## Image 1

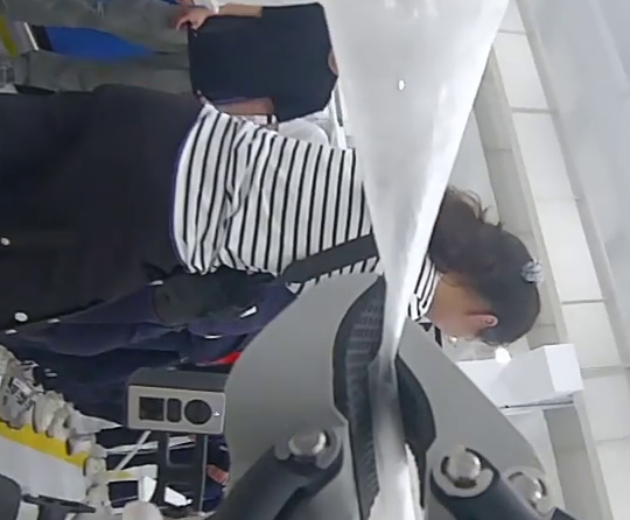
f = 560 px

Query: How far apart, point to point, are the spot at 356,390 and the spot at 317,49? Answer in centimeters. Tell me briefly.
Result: Around 192.3 centimeters.
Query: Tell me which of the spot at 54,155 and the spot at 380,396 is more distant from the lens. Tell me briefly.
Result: The spot at 54,155 is more distant.
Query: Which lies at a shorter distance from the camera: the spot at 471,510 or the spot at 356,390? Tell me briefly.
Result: It looks like the spot at 471,510 is nearer.
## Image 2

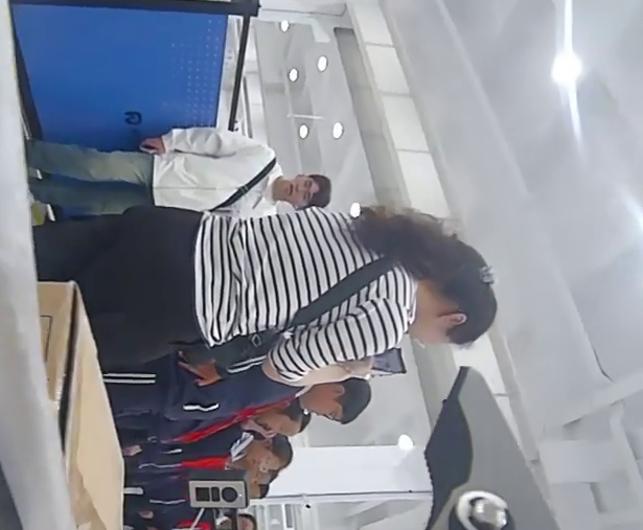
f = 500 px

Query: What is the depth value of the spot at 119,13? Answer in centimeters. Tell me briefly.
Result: The spot at 119,13 sits about 213.1 centimeters away.
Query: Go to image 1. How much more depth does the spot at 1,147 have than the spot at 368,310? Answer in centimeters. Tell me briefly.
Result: 80.7 centimeters more distance.
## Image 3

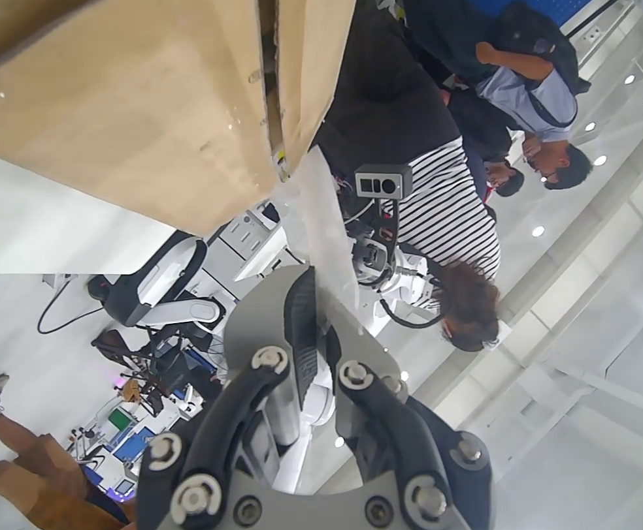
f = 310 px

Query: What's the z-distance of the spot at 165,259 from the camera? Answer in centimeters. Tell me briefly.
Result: The depth is 174.9 centimeters.
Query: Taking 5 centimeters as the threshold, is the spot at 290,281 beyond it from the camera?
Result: yes
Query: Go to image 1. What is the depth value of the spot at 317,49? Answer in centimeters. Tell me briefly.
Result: About 189.5 centimeters from the camera.
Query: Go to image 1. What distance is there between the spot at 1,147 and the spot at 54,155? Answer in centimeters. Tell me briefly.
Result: Straight line: 7.8 centimeters.
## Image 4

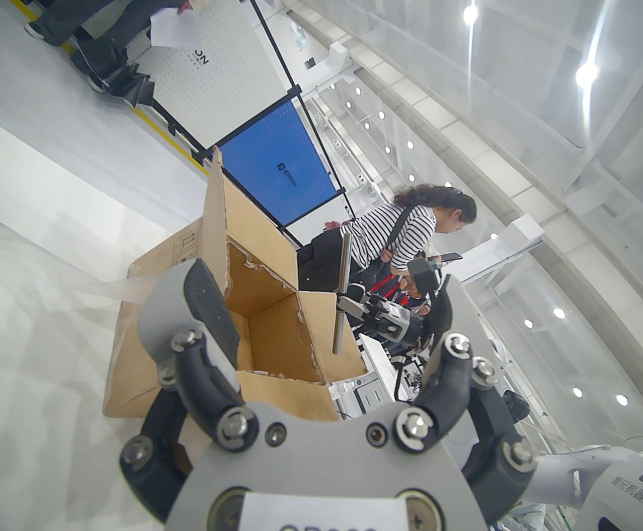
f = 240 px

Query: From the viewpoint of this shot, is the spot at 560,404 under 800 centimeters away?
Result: yes
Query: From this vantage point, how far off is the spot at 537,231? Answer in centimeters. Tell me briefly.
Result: Estimated at 334.8 centimeters.
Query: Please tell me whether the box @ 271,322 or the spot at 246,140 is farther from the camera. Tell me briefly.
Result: That's the spot at 246,140.
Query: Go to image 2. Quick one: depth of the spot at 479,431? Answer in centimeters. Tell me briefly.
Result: Close to 10.5 centimeters.
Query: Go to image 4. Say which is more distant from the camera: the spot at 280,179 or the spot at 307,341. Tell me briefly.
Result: Probably the spot at 280,179.
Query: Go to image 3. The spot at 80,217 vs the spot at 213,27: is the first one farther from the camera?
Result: yes
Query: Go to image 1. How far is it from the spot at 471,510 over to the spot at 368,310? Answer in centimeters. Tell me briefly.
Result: Close to 4.8 centimeters.
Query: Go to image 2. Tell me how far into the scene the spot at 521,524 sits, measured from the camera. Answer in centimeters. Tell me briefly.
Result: About 8.6 centimeters from the camera.
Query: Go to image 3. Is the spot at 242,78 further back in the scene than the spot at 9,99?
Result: yes
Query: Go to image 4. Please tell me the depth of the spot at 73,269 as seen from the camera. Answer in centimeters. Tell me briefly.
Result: It's about 31.0 centimeters away.
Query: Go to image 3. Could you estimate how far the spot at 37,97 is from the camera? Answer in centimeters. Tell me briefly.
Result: Depth: 9.8 centimeters.
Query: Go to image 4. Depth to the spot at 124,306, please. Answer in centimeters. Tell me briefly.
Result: Maybe 34.5 centimeters.
